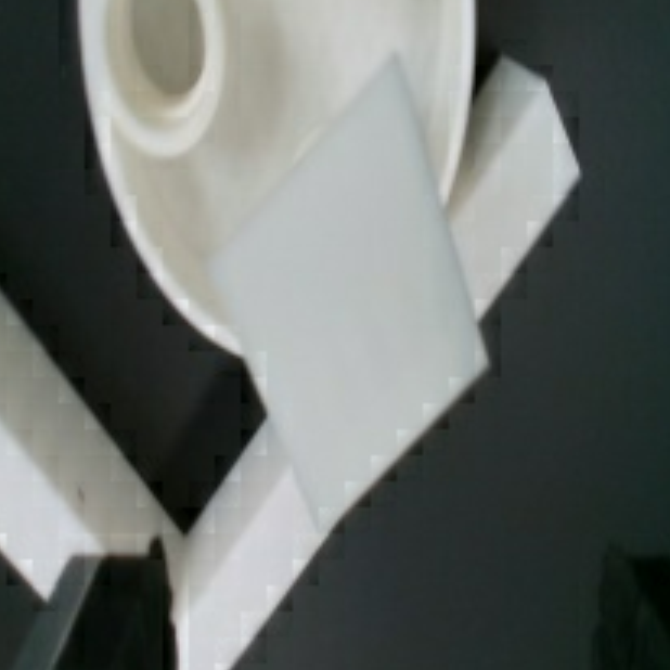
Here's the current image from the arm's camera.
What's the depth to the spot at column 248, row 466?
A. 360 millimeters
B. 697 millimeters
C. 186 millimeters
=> C
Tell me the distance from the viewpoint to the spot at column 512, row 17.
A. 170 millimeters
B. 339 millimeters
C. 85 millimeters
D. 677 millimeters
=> A
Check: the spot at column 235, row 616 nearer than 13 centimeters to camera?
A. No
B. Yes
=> A
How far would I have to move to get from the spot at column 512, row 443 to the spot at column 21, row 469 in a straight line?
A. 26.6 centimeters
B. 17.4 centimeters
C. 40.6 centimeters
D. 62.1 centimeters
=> B
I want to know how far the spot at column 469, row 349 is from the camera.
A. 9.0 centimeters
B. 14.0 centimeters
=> A
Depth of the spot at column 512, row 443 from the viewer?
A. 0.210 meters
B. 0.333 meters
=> A
